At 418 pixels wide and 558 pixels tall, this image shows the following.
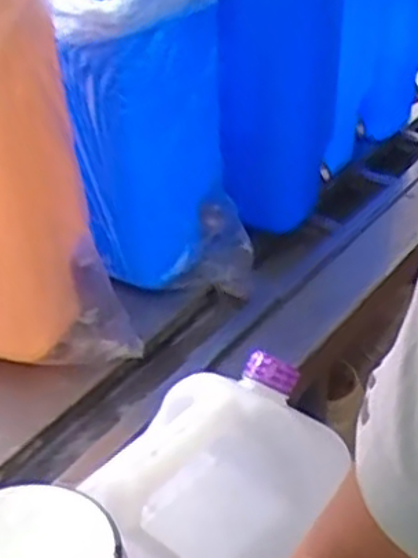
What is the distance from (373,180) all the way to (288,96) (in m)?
0.411

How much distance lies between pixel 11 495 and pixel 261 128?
660mm

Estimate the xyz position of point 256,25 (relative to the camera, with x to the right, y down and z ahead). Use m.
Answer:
(0.056, -0.287, 0.972)

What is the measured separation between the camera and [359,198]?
4.588 feet

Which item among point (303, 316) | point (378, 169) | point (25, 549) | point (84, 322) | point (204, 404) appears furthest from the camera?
point (378, 169)

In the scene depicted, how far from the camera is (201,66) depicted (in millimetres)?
902

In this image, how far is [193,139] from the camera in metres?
0.965

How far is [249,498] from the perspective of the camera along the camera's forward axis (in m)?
0.574

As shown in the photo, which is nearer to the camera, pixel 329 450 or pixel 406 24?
pixel 329 450

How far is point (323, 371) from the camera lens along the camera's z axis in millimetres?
988

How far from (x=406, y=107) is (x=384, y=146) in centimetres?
7.2

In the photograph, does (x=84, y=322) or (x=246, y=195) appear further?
(x=246, y=195)

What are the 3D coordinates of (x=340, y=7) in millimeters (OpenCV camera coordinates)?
(168, -341, 1072)

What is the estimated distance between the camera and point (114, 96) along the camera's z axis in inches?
34.25

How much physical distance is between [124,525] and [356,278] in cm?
62.2

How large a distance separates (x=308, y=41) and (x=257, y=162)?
160mm

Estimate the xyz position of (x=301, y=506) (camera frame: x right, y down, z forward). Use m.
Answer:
(0.067, 0.164, 0.577)

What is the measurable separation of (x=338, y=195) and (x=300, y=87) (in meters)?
0.310

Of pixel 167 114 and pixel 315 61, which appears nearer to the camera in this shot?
pixel 167 114

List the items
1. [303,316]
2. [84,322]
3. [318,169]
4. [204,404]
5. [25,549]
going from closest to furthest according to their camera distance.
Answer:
[25,549], [204,404], [84,322], [303,316], [318,169]

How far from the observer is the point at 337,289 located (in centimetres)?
104.5

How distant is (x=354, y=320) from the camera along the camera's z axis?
1.046 metres

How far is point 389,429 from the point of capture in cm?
28.9
